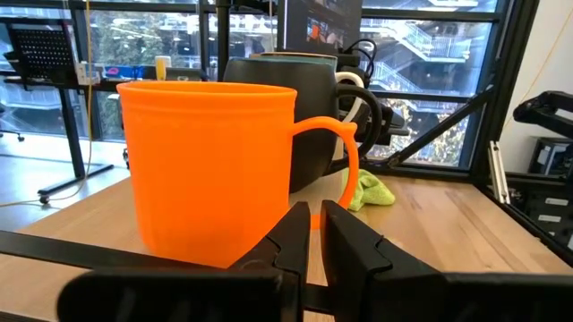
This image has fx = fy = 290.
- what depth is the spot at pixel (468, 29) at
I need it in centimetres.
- ~319.3 centimetres.
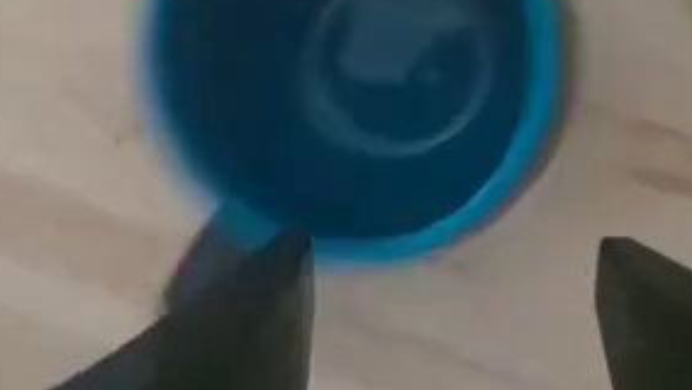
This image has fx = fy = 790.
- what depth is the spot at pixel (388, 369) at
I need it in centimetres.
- ~27.9 centimetres.
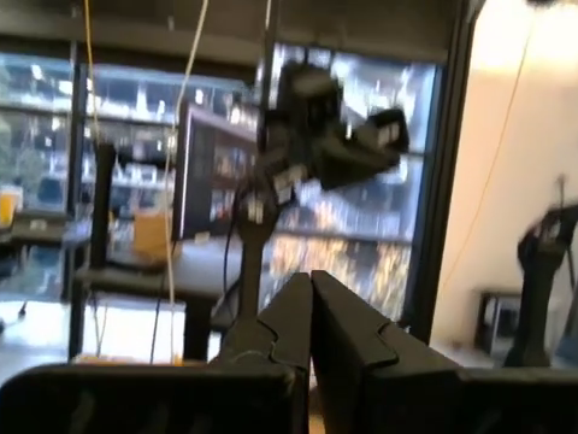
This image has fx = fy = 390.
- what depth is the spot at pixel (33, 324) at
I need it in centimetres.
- ~288.3 centimetres.
